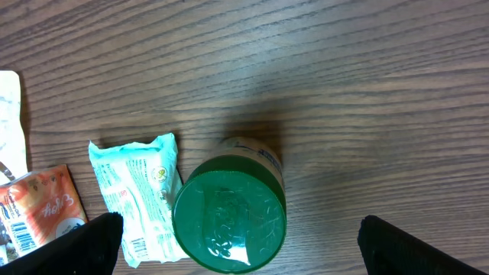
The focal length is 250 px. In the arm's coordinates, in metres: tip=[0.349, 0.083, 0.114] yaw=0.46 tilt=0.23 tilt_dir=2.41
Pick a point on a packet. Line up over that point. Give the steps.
Packet: pixel (134, 166)
Spot straight below the gripper: (248, 188)
Error right in the picture ≈ -0.095 m
Error up in the picture ≈ -0.012 m (measured parallel to the ground, though from here the point appears above the landing spot)
Picture right, in the arm's axes = (cos(yaw), sin(yaw)) = (cos(0.46), sin(0.46)) = (0.896, 0.444)
Picture up, in the arm's axes = (-sin(yaw), cos(yaw)) = (-0.444, 0.896)
Move = error right × picture right + error up × picture up = -0.095 × (0.896, 0.444) + (-0.012) × (-0.444, 0.896) = (-0.080, -0.053) m
New position = tip + move = (0.349, 0.083) + (-0.080, -0.053) = (0.269, 0.030) m
Distance to move = √((-0.080)² + (-0.053)²) = 0.096 m
Lined up before moving (within 0.02 m)? 0.096 ≥ 0.02, so no
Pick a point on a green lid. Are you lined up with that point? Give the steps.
Green lid: pixel (230, 221)
Spot straight below the gripper: (248, 188)
Error right in the picture ≈ -0.009 m
Error up in the picture ≈ -0.019 m
Picture right, in the arm's axes = (cos(yaw), sin(yaw)) = (cos(0.46), sin(0.46)) = (0.896, 0.444)
Picture up, in the arm's axes = (-sin(yaw), cos(yaw)) = (-0.444, 0.896)
Move = error right × picture right + error up × picture up = -0.009 × (0.896, 0.444) + (-0.019) × (-0.444, 0.896) = (0.000, -0.021) m
New position = tip + move = (0.349, 0.083) + (0.000, -0.021) = (0.349, 0.062) m
Distance to move = √(0.000² + (-0.021)²) = 0.021 m
Lined up (within 0.02 m)? 0.021 ≥ 0.02, so no
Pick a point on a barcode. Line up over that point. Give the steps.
Barcode: pixel (138, 243)
Spot straight below the gripper: (248, 188)
Error right in the picture ≈ -0.105 m
Error up in the picture ≈ -0.090 m
Picture right, in the arm's axes = (cos(yaw), sin(yaw)) = (cos(0.46), sin(0.46)) = (0.896, 0.444)
Picture up, in the arm's axes = (-sin(yaw), cos(yaw)) = (-0.444, 0.896)
Move = error right × picture right + error up × picture up = -0.105 × (0.896, 0.444) + (-0.090) × (-0.444, 0.896) = (-0.054, -0.127) m
New position = tip + move = (0.349, 0.083) + (-0.054, -0.127) = (0.295, -0.044) m
Distance to move = √((-0.054)² + (-0.127)²) = 0.138 m
Lined up before moving (within 0.02 m)? 0.138 ≥ 0.02, so no
